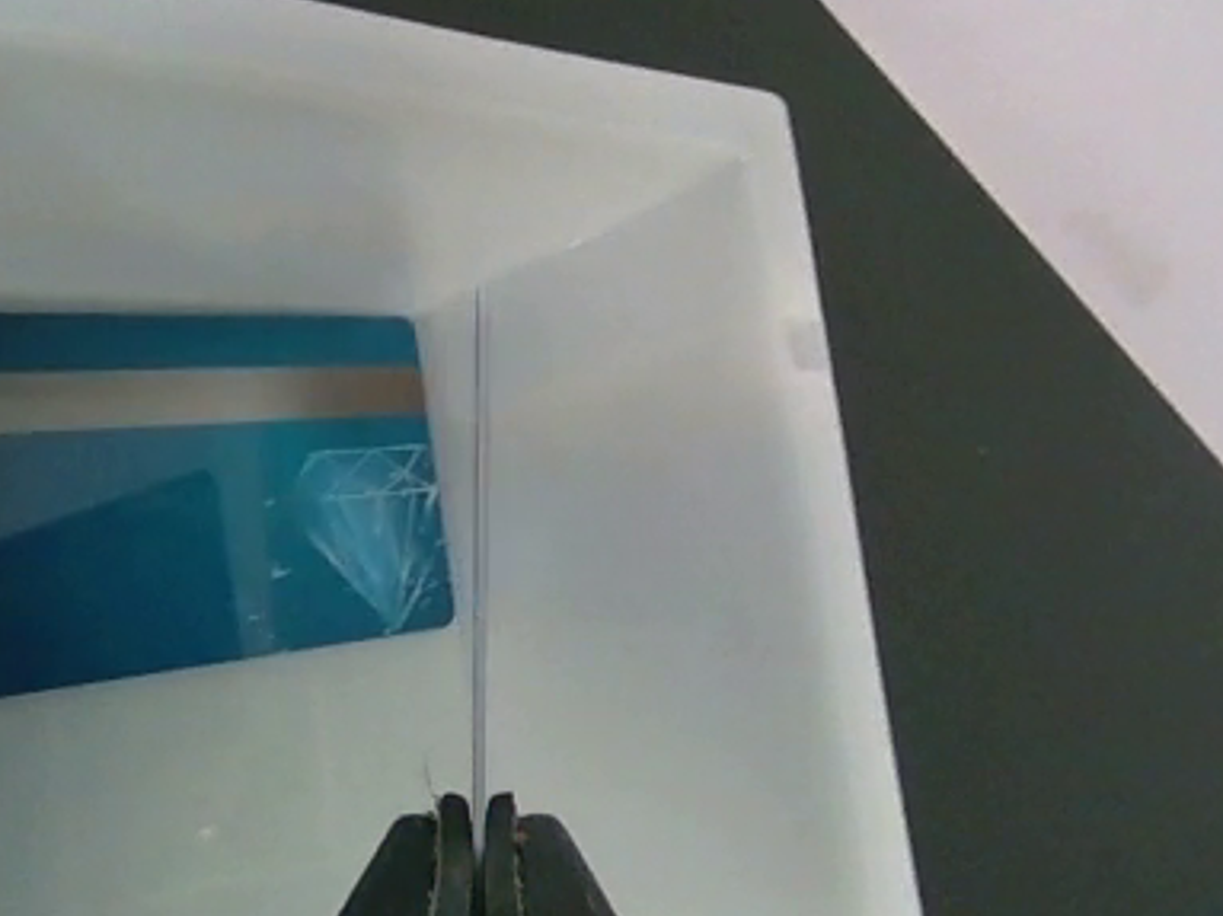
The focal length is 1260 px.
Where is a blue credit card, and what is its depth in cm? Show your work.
Pixel: (180, 486)
Edges: (175, 318), (213, 661)
Apparent size = √((213 - 175)² + (661 - 318)²) = 345 px
Actual size ≈ 5.3 cm
Depth = focal length · actual size / apparent size = 1260 · 5.3 / 345 = 19.4 cm
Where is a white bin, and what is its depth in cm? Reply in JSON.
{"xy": [78, 885], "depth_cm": 17.3}
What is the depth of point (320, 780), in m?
0.196
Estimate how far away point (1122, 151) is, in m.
0.325
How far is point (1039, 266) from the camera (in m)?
0.353
